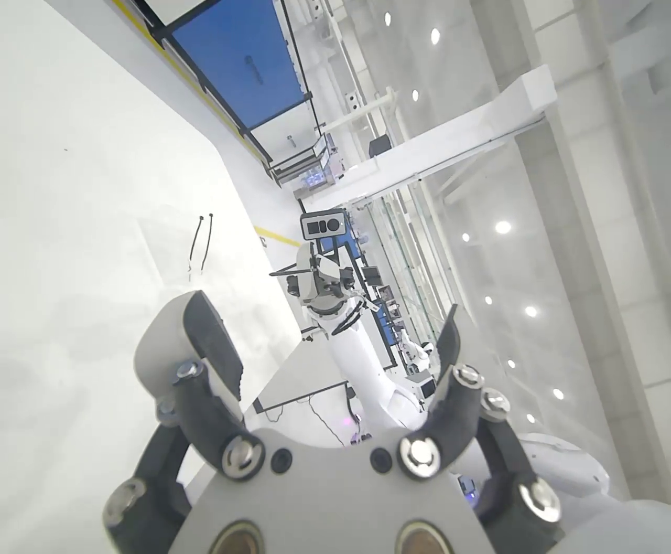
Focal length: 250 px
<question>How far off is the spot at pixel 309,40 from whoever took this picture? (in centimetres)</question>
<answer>371.1 centimetres.</answer>
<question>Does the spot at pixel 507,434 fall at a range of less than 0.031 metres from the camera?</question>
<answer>No.</answer>
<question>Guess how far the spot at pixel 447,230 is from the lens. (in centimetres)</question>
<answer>448.6 centimetres.</answer>
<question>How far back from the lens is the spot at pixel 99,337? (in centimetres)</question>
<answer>20.9 centimetres.</answer>
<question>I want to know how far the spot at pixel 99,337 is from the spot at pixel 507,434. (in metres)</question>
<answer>0.296 metres.</answer>
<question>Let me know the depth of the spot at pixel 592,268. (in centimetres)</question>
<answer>245.1 centimetres.</answer>
